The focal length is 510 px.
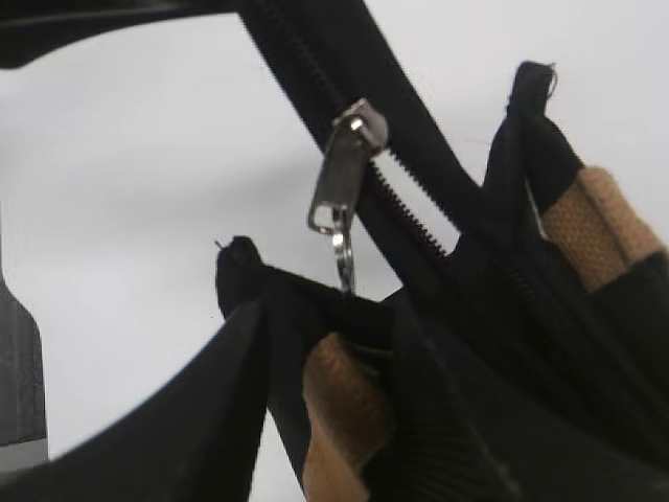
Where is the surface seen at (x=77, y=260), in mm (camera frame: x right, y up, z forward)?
(-179, -20, 358)

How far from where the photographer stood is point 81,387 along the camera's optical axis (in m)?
0.320

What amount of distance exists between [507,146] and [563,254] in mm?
34

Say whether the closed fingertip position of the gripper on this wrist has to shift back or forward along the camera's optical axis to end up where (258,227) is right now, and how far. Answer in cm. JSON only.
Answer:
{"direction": "forward", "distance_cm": 22.7}

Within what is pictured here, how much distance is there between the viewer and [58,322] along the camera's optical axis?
1.118ft

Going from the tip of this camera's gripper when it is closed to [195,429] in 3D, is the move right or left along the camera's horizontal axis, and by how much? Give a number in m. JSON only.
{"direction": "left", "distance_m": 0.018}

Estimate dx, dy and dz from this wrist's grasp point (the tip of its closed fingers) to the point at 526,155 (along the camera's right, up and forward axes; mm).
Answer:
(54, 47, 22)

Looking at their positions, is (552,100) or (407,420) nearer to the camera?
(407,420)

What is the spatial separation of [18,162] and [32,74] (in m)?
0.089

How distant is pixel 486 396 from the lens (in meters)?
0.079

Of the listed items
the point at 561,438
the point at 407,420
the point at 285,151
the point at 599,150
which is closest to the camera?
the point at 561,438

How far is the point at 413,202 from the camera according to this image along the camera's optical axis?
337 mm

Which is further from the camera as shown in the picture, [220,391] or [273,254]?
[273,254]

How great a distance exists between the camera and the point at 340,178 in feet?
0.348

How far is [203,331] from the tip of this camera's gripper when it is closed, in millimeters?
223

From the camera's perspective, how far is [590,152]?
0.330 meters

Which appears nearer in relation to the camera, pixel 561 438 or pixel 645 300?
pixel 561 438

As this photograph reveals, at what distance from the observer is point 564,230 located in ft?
0.459

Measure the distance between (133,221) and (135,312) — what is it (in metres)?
0.068

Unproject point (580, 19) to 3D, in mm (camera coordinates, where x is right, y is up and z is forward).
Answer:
(176, 153, 373)

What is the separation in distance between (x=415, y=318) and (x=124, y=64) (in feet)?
1.334

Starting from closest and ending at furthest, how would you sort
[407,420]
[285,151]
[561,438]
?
1. [561,438]
2. [407,420]
3. [285,151]

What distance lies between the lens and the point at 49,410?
0.317 metres

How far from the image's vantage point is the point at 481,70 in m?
0.368

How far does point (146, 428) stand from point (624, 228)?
0.360 ft

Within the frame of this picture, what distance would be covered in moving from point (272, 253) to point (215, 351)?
248 mm

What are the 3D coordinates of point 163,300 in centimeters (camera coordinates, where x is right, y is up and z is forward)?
(-11.3, -4.5, 33.6)
